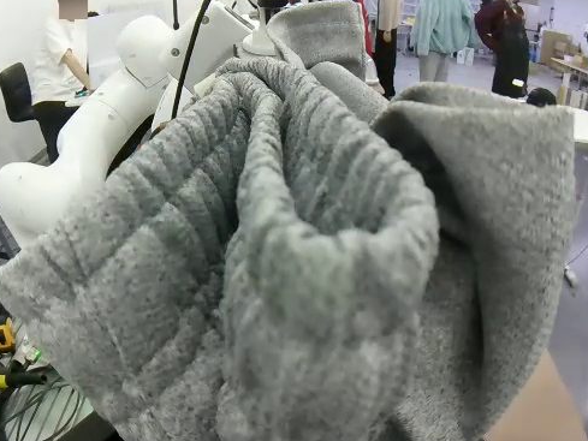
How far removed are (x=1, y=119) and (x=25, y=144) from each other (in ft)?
1.296

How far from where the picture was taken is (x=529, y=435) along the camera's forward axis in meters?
0.488

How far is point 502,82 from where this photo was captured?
11.015 ft

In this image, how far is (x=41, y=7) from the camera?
307.4 cm

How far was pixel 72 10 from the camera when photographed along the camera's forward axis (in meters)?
2.136

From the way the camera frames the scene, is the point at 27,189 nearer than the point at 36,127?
Yes

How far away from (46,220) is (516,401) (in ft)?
2.459

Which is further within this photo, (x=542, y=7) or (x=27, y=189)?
(x=542, y=7)

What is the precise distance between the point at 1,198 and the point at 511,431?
34.03 inches

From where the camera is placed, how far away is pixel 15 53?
2.822m

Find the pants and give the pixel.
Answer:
[296, 274]

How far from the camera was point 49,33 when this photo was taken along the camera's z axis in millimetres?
2131

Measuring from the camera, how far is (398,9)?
4304 mm

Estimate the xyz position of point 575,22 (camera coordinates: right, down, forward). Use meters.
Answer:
(4.225, -2.907, 5.020)

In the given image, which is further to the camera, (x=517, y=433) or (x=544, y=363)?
(x=544, y=363)

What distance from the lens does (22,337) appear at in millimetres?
780

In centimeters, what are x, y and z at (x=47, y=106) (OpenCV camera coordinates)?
(-154.0, -71.7, 235.7)

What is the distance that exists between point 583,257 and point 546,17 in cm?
472.8
